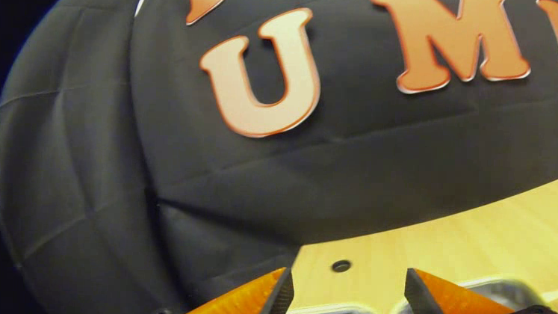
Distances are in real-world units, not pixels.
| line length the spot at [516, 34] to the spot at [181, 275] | 1360 mm |
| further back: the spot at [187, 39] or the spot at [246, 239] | the spot at [246, 239] |
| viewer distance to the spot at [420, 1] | 379 mm |
